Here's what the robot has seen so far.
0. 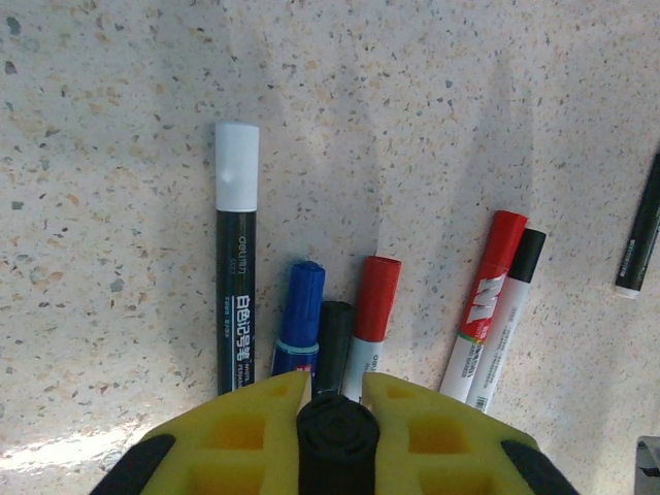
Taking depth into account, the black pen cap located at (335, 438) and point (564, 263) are 26.1 cm apart.
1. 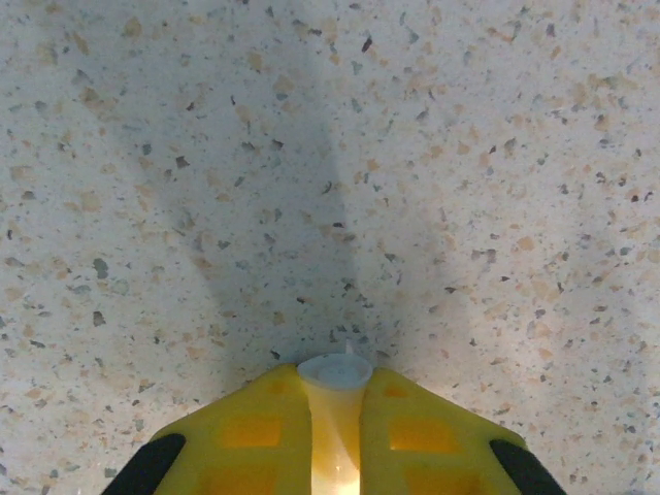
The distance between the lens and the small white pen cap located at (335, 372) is 8.8 cm.
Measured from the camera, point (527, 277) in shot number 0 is 23.5 cm away.
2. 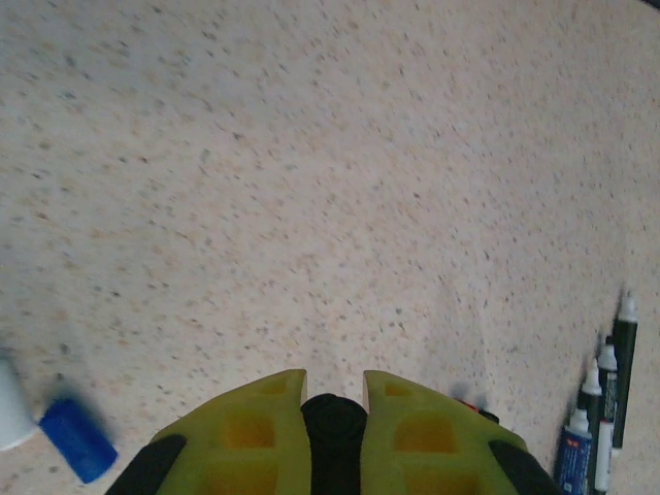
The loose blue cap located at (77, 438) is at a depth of 16.2 cm.
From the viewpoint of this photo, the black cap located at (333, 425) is 8.1 cm away.
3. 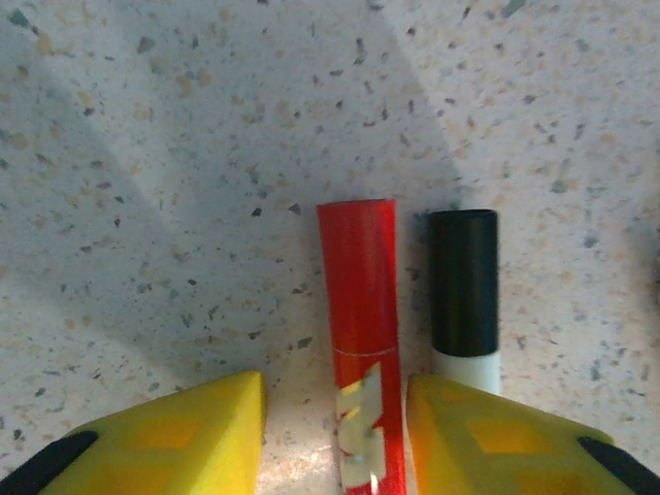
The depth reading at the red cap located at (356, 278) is 8.0 cm.
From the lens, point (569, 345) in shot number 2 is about 31.6 cm away.
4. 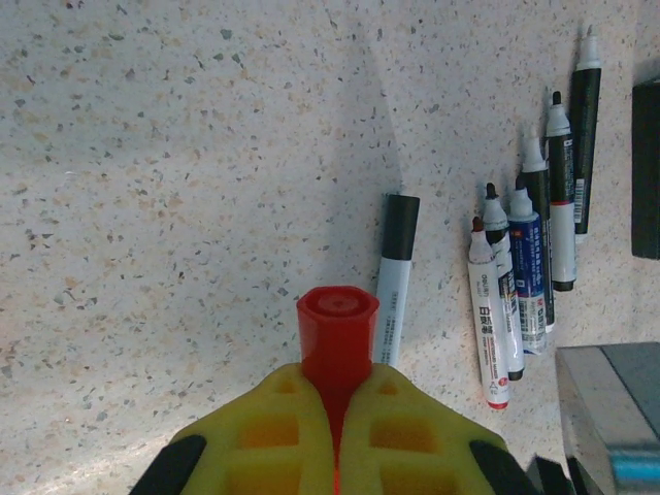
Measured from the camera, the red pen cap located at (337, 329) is 7.8 cm away.
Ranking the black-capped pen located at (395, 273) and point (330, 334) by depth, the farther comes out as the black-capped pen located at (395, 273).
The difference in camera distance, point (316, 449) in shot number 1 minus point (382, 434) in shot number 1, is 2.2 cm.
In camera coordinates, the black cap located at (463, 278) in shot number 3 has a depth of 8.5 cm.
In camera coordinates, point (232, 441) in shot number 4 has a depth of 6.2 cm.
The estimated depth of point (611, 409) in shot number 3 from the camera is 11.1 cm.
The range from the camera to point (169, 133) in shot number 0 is 14.0 cm.
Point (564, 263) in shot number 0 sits 27.5 cm from the camera.
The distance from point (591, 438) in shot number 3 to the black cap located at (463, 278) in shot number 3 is 3.5 cm.
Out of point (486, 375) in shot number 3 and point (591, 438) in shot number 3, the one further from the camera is point (486, 375) in shot number 3.
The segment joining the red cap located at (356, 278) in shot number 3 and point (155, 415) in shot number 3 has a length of 4.4 cm.
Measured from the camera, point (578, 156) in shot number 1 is 8.9 cm away.
